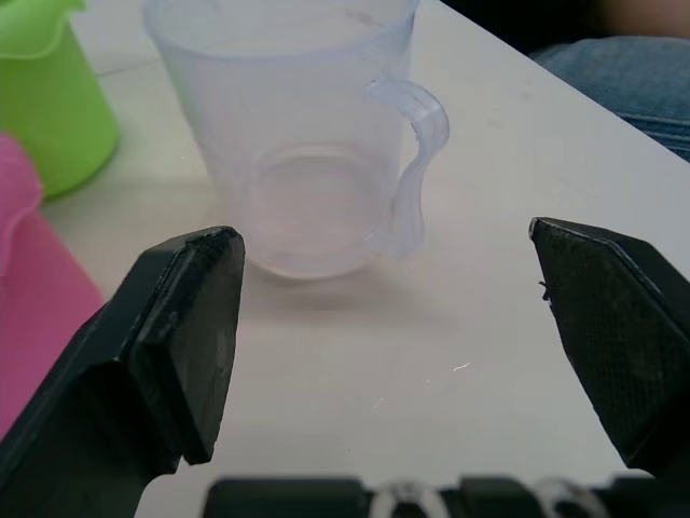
- Quick one: depth of the spot at [286, 291]?
[1] 18.3 centimeters
[2] 12.3 centimeters
[3] 8.3 centimeters
[4] 27.2 centimeters
- 1
- What's the camera's distance to the spot at [279, 261]?
[1] 18.7 centimeters
[2] 4.2 centimeters
[3] 8.9 centimeters
- 1
- From the viewpoint of this shot, is the spot at [612, 372] under 5 centimeters away?
[1] Yes
[2] No
- 2
- how far away is the spot at [613, 288] from the camera in this shot
[1] 3.7 centimeters
[2] 6.8 centimeters
- 2
- How far back from the lens is the spot at [657, 144]?
[1] 25.2 centimeters
[2] 39.8 centimeters
- 1
- In the actual world, the spot at [286, 291] is how far from the spot at [613, 288]?
[1] 9.4 centimeters
[2] 13.4 centimeters
[3] 19.3 centimeters
[4] 27.7 centimeters
- 2
- Tell me how far into the scene the spot at [203, 452] sits, measured from the camera.
[1] 4.4 centimeters
[2] 9.8 centimeters
[3] 6.5 centimeters
- 3
- please estimate depth for the spot at [653, 249]
[1] 12.7 centimeters
[2] 7.0 centimeters
- 2
